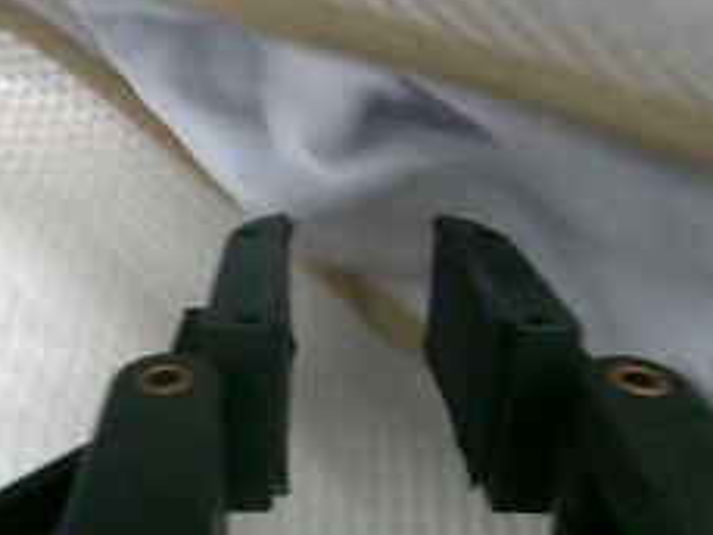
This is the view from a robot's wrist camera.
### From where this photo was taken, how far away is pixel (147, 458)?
About 5.7 centimetres.

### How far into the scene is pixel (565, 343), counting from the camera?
About 7.4 centimetres.

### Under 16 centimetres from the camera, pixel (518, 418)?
Yes.

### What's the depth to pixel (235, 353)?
About 7.3 centimetres.

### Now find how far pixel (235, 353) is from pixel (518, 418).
About 3.2 centimetres.

